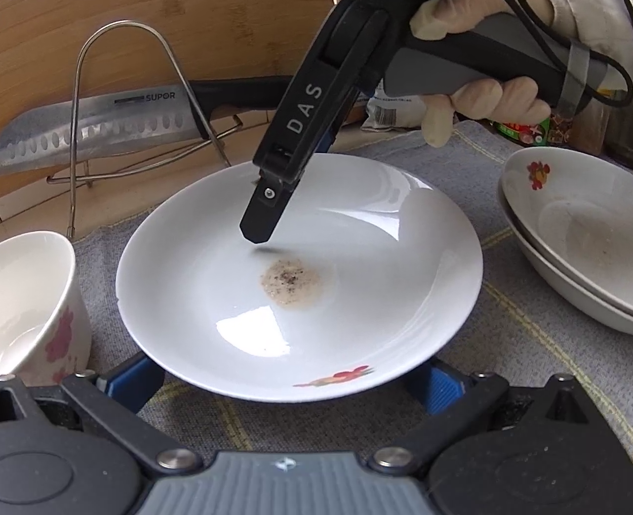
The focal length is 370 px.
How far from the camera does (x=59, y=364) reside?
11.5 cm

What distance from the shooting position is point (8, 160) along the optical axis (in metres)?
0.196

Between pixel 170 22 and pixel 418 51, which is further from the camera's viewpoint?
pixel 170 22

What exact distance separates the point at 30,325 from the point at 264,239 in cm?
14.3

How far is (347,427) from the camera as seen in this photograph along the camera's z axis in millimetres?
131

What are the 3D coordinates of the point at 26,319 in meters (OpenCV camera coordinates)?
(-0.161, 0.034, 0.156)

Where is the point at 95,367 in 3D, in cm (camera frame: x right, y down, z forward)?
(-10.7, 5.4, 15.0)

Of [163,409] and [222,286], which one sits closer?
[163,409]

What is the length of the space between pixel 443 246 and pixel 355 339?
6.2 cm

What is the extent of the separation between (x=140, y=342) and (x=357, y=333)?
0.088m

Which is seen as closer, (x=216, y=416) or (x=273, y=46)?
(x=216, y=416)

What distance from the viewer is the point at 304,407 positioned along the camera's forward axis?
0.454 ft

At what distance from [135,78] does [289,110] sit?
0.577 feet

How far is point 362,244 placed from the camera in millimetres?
197

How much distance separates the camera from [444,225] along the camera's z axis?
176 millimetres

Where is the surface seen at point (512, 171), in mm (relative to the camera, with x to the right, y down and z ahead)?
(131, -57, 214)

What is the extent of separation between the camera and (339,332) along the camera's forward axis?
15.7 cm

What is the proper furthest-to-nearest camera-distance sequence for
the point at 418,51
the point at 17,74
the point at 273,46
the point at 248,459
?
1. the point at 273,46
2. the point at 17,74
3. the point at 418,51
4. the point at 248,459

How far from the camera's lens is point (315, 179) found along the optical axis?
9.04 inches

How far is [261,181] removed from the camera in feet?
0.530

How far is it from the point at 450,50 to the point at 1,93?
0.305m

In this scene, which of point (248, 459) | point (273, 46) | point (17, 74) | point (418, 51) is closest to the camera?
point (248, 459)

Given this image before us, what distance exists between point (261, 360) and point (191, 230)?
3.55 inches
